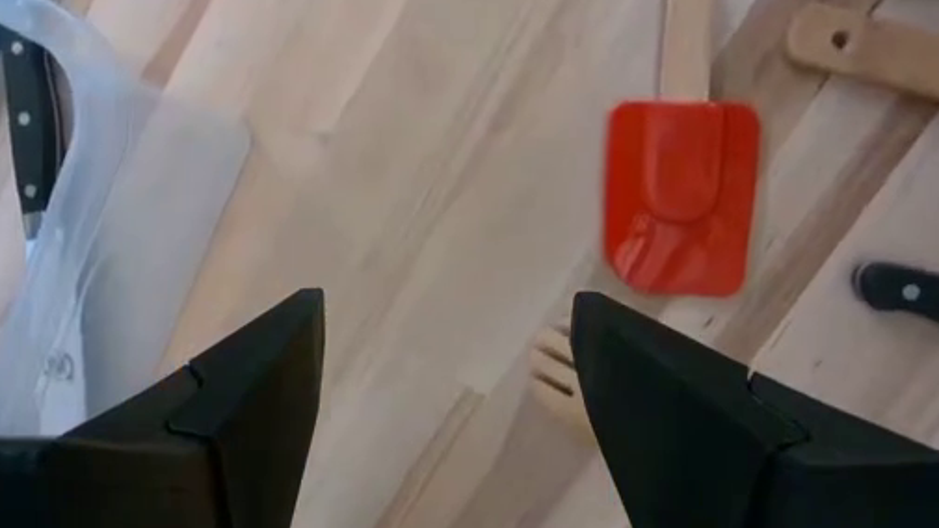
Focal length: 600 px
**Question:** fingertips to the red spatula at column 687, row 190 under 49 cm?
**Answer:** yep

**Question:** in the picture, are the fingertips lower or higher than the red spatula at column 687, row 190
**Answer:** In the picture, the fingertips appear lower than the red spatula at column 687, row 190.

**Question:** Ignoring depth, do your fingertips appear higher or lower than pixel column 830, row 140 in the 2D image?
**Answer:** The fingertips are lower in the 2D image.

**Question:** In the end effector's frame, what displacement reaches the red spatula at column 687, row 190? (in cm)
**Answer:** Go 11.9 cm right, 2.1 cm down and 16.0 cm forward.

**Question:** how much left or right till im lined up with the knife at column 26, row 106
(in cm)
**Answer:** Probably 20.1 cm left.

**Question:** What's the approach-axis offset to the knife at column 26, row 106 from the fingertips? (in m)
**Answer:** Approximately 0.214 m.

